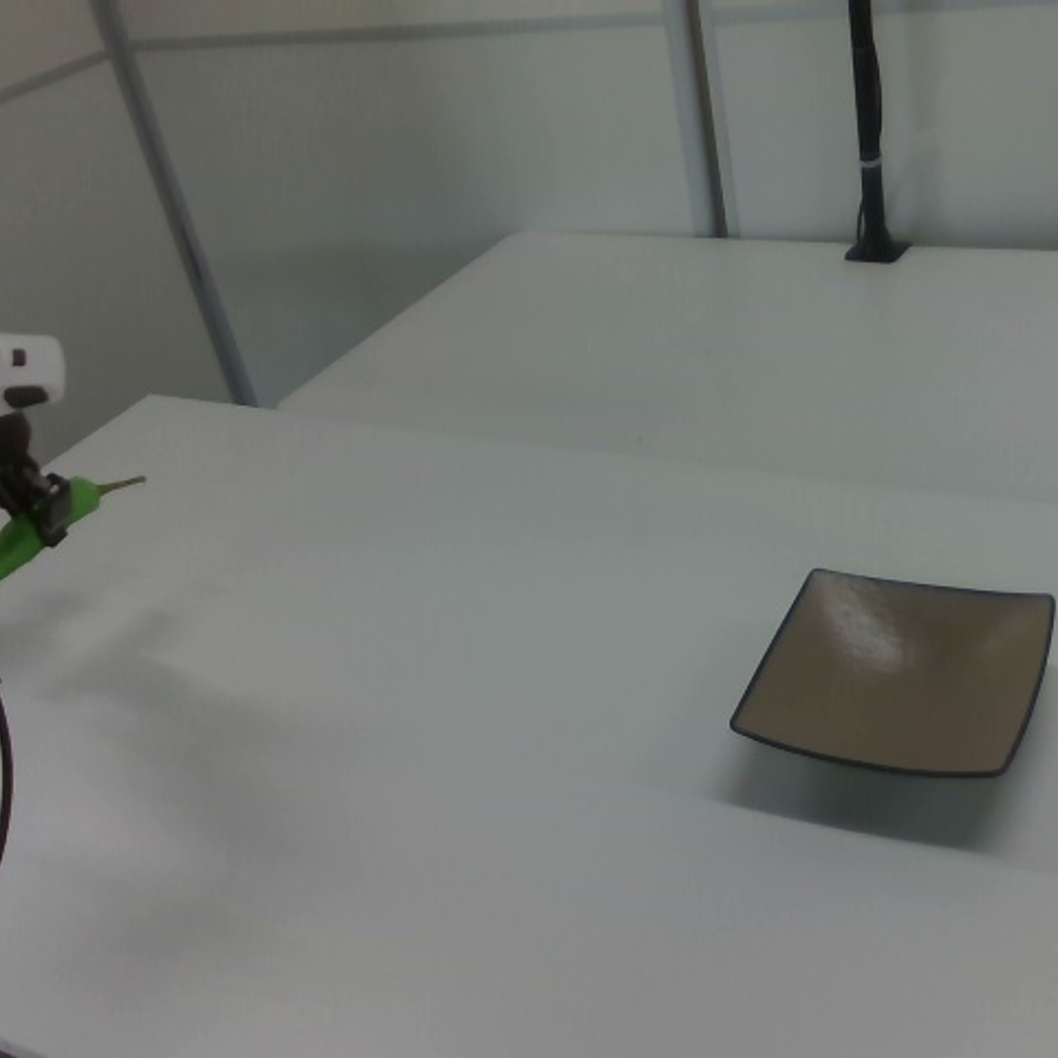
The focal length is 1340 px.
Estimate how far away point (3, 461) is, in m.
1.162
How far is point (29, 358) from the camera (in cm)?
113.0
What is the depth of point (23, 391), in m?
1.115
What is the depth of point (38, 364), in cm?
112.8
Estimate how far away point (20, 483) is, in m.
1.187
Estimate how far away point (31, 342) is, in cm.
114.3
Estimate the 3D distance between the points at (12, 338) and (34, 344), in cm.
1.9
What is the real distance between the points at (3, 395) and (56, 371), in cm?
4.6
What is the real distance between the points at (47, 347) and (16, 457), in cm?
10.4
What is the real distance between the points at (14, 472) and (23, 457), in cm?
1.6
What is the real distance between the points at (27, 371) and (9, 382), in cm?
1.8
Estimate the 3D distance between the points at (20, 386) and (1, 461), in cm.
8.8
